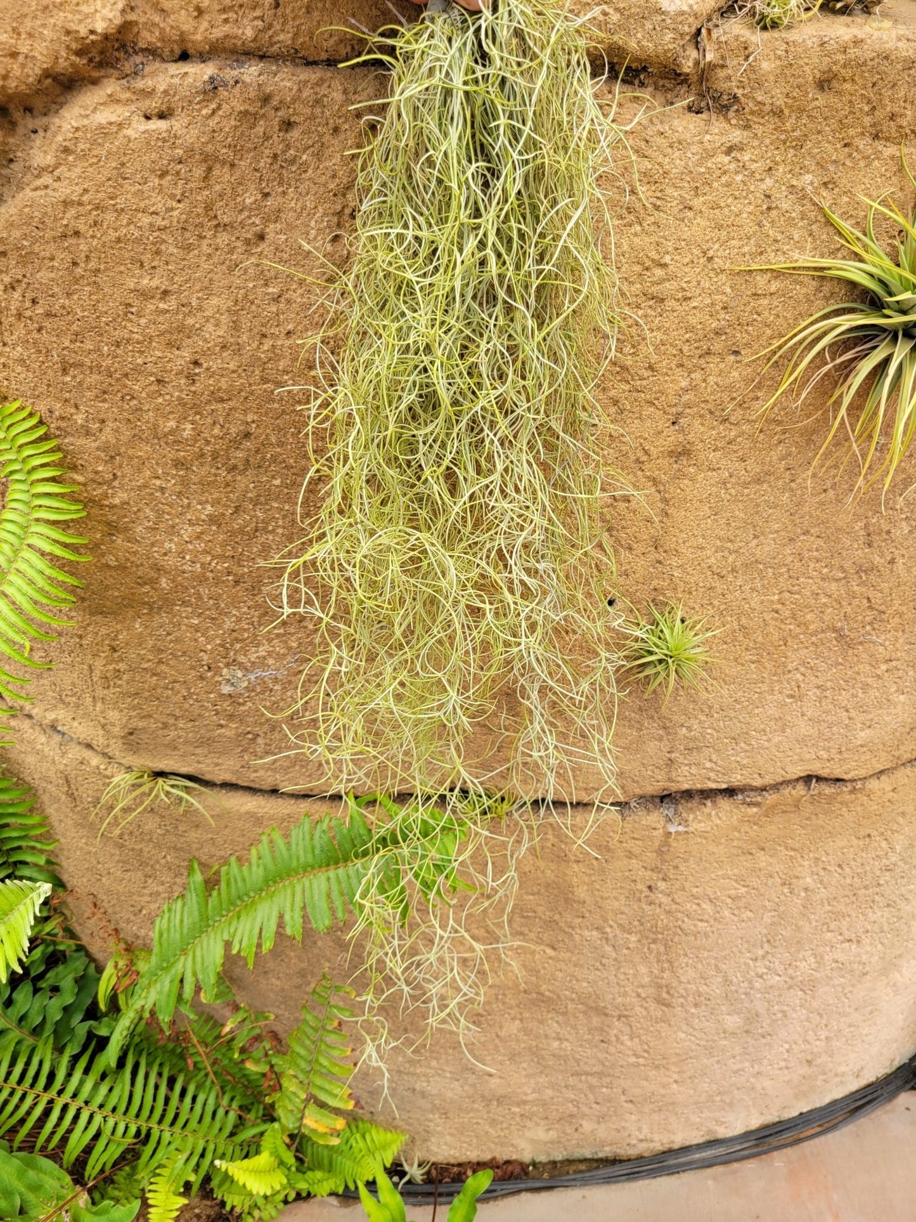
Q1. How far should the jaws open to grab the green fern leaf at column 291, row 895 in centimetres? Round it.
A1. 9 cm

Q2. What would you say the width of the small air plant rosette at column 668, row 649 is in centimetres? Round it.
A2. 8 cm

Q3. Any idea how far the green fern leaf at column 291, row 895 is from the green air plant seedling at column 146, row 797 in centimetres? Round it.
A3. 18 cm

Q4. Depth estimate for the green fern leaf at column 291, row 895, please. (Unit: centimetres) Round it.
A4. 75 cm

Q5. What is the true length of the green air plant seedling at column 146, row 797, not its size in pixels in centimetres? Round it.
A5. 10 cm

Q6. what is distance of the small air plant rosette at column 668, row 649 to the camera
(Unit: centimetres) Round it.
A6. 74 cm

